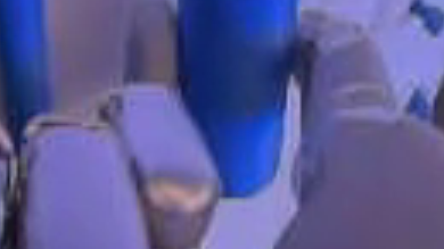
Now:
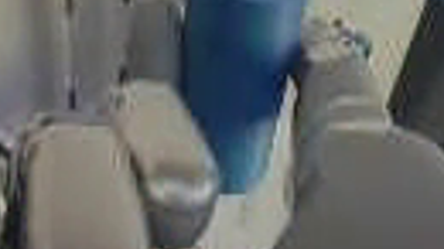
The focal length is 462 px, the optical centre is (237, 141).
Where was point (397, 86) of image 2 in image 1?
out of view
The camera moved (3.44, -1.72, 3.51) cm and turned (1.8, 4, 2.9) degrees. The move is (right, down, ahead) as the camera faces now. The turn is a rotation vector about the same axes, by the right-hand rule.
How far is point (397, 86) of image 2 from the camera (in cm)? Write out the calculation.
Same point in image 1: out of view, so can't triangulate
Depth by eye ≈ 36.7 cm
